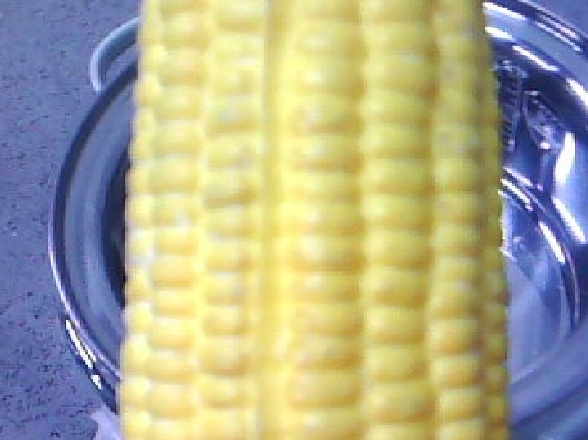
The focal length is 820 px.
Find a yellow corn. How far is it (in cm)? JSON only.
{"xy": [313, 404], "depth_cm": 7.8}
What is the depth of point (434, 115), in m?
0.084
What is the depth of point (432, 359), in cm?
8.2
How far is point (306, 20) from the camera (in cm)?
8.2
